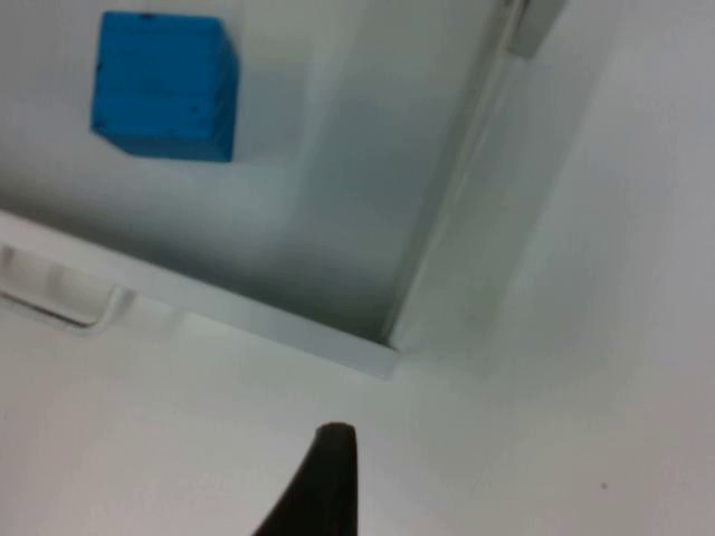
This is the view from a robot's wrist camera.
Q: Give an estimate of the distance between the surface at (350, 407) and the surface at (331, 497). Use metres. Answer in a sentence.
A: The 3D distance between the surface at (350, 407) and the surface at (331, 497) comes to 0.174 m.
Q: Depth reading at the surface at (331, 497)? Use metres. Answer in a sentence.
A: Relative to the camera, the surface at (331, 497) sits at a depth of 0.086 m.
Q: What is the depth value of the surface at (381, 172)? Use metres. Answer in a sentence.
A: The depth of the surface at (381, 172) is 0.256 m.
